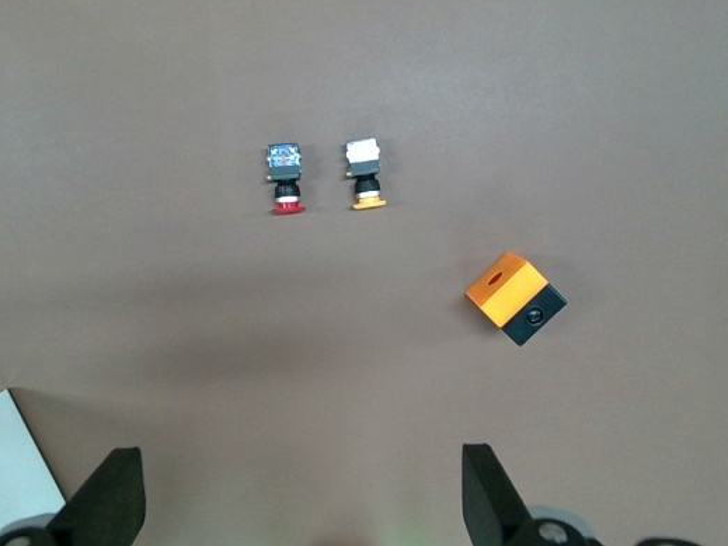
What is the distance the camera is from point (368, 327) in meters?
0.672

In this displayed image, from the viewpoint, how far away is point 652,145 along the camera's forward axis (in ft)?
2.101

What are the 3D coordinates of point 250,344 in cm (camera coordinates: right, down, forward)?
(-14.1, 8.8, 67.0)

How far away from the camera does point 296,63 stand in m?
0.608

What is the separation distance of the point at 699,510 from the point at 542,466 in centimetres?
21.8

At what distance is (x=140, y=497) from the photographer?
15.2 cm

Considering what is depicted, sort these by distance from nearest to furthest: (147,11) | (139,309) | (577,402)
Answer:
(147,11), (139,309), (577,402)

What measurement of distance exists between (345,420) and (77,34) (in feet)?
1.834

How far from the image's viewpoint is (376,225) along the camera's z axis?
0.648 meters

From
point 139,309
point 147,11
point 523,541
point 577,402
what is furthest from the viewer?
point 577,402

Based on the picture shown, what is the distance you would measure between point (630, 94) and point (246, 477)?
2.174 ft

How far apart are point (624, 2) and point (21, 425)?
877 millimetres

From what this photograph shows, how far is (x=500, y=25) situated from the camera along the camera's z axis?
23.96 inches

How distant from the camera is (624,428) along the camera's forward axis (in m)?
0.709

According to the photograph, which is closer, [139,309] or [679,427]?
[139,309]

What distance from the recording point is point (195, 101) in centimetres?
61.2

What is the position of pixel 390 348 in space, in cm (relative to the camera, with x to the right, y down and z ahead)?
(3.2, 9.3, 67.8)

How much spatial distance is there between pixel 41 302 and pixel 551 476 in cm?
68.4

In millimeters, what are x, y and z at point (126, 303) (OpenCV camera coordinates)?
(-292, 38, 654)

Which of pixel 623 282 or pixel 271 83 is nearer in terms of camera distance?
pixel 271 83

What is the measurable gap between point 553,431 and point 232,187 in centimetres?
50.4

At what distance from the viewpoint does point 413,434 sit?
0.701 m

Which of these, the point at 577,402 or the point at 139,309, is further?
the point at 577,402
